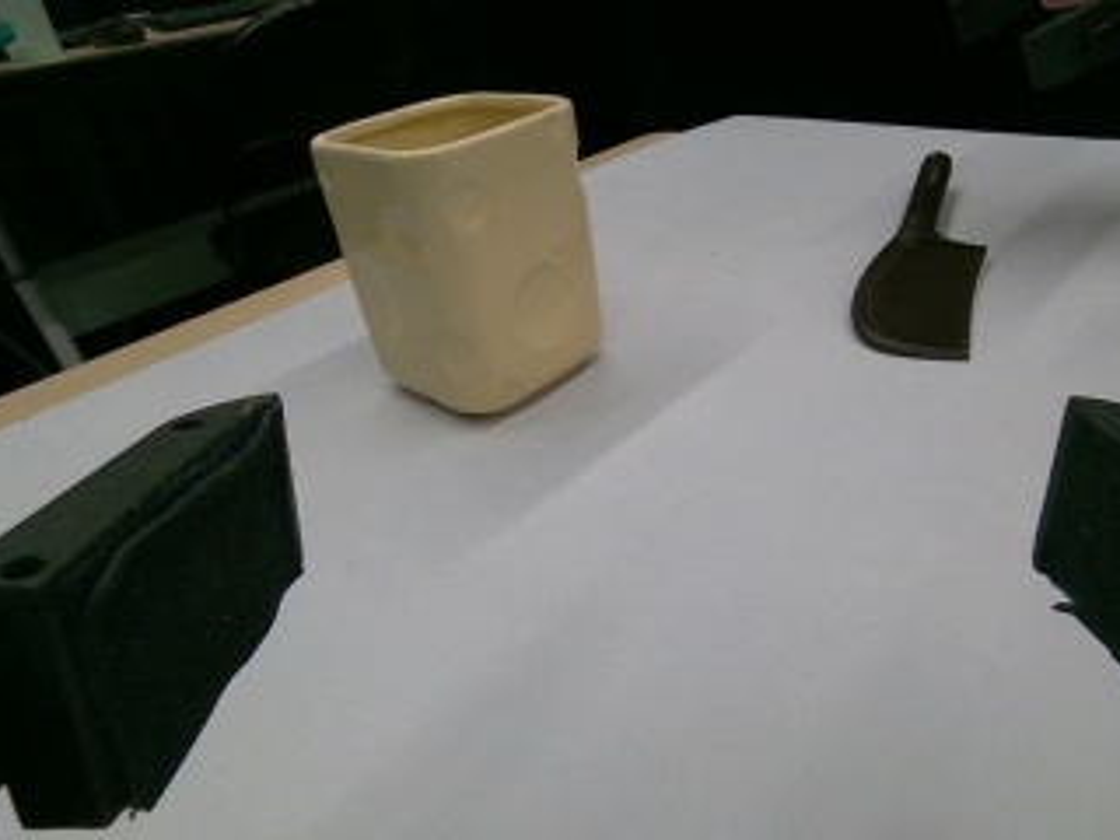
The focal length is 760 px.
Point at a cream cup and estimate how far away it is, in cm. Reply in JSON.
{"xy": [467, 246], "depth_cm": 27.2}
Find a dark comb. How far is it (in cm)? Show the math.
Position in the image: (922, 278)
Edge pixels: (883, 247), (983, 264)
Apparent span = √((983 − 883)² + (264 − 247)²) = 101 px
Physical span ≈ 4.8 cm
Distance = focal length × physical span / apparent span = 760 × 4.8 / 101 = 36.1 cm
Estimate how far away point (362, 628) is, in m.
0.228
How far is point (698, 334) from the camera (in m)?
0.360
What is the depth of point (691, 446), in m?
0.286
